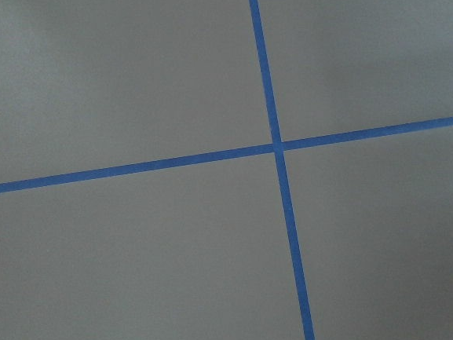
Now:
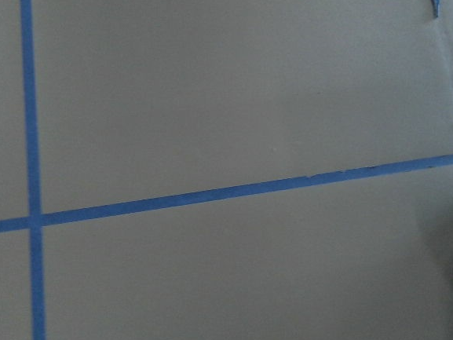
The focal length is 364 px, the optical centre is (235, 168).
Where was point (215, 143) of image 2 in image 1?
[430, 86]
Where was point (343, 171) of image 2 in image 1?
out of view
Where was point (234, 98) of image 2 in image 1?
[441, 49]
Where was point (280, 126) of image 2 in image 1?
out of view
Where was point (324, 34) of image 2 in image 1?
out of view
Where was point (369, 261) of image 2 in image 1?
out of view
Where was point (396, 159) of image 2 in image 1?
out of view
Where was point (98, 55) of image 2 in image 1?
[333, 25]
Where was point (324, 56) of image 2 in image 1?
out of view
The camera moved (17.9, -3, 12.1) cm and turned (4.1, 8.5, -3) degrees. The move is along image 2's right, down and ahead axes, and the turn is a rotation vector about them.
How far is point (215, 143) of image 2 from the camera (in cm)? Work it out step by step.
In image 1: (430, 86)
Lens distortion: small
With the camera's turn undone = (430, 86) rotated by (-4.1, -8.5, 3) degrees = (366, 125)
Shift in x = 366 − 215 = 151 px
Pixels from centre = 366 − 235 = 131 px
Depth = (focal length × move right − pixels from centre × move ahead) / shift = (364 × 17.9 − 131 × 12.1) / 151 = (6515.6 − 1585.1) / 151 = 4930.5 / 151 = 32.7 cm
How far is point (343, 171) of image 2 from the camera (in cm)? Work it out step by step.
In image 1: out of view, so can't triangulate
Depth ≈ 33.7 cm
